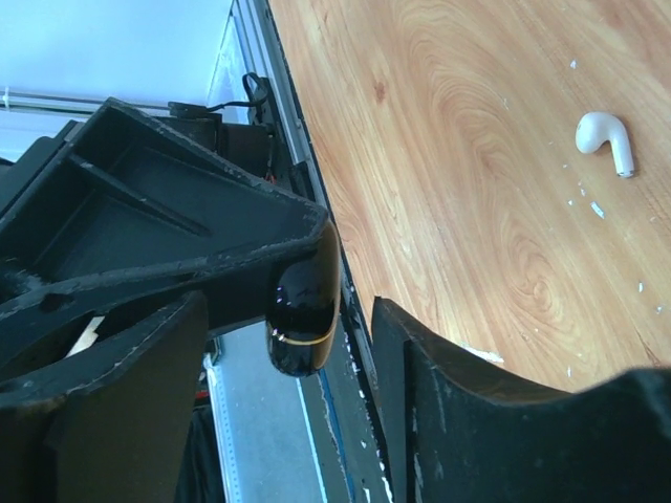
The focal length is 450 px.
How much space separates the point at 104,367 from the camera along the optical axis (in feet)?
0.266

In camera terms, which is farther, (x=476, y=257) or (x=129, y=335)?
(x=476, y=257)

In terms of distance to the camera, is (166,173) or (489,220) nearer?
(166,173)

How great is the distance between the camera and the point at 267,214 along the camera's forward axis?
0.138 meters

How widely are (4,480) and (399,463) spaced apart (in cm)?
7.4

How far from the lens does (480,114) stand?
0.269 m

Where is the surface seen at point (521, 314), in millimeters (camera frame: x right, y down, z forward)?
(100, 34, 249)

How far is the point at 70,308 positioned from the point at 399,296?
0.252 m

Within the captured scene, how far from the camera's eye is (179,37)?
0.712 meters

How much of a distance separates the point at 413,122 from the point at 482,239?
0.104 metres

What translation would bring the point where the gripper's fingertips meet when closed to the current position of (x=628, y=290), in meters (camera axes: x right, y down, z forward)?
(0.142, 0.000, 0.052)

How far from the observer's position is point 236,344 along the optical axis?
724mm

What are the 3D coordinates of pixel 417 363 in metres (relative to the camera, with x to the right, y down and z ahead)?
(0.016, 0.022, 0.088)

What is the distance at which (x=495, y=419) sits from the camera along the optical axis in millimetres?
50

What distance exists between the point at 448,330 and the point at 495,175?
103 millimetres

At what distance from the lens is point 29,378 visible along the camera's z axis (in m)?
0.076

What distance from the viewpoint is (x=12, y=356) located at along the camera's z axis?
12.1 cm

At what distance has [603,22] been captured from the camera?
0.206m

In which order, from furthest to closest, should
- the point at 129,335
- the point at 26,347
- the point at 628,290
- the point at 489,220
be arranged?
the point at 489,220, the point at 628,290, the point at 26,347, the point at 129,335

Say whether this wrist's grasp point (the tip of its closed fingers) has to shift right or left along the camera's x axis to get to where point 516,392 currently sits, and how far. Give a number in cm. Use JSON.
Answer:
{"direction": "right", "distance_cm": 4.3}

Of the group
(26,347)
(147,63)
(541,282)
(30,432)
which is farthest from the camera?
(147,63)

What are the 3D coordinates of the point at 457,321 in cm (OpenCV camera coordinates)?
(7.7, 4.4, 29.0)

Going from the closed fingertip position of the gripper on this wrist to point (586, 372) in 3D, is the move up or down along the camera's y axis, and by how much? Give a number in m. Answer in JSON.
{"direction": "down", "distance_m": 0.040}

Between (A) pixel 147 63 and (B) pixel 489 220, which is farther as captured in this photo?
(A) pixel 147 63

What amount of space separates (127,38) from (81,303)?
28.08 inches

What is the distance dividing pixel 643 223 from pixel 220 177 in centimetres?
17.4

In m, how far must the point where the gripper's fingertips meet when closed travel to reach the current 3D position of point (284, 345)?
0.016
